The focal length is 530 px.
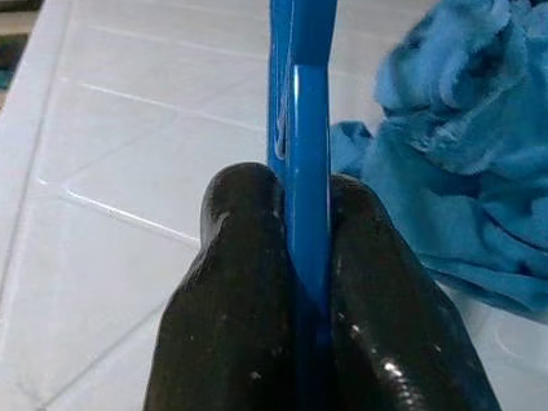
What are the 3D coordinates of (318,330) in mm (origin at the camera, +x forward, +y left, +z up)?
(69, -6, -16)

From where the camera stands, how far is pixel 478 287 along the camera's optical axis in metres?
0.232

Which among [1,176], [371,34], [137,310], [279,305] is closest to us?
[279,305]

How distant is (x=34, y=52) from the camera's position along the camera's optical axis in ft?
1.492

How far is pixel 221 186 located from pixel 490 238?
0.172 metres

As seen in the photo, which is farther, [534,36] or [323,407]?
[534,36]

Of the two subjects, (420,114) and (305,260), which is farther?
(420,114)

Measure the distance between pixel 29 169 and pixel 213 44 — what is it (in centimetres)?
24.0

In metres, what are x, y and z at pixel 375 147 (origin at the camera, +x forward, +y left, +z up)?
(0.246, -0.047, 0.027)

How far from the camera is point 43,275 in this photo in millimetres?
236

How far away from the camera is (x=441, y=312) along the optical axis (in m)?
0.065

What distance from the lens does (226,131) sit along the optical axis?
35.0 cm

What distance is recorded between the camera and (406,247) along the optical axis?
74 mm

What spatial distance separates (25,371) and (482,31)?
0.800 ft

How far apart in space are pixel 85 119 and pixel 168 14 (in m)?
0.252

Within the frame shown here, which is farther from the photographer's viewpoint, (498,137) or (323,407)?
(498,137)

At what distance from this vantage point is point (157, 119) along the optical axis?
0.361m

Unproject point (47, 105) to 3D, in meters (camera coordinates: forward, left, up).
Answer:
(0.372, 0.167, 0.073)

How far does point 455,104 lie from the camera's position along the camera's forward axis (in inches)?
9.17

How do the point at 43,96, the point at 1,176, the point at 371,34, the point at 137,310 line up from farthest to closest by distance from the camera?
1. the point at 371,34
2. the point at 43,96
3. the point at 1,176
4. the point at 137,310

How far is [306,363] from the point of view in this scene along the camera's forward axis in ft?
0.226

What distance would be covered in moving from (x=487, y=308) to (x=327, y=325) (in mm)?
181

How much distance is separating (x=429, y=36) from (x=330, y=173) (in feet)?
0.714
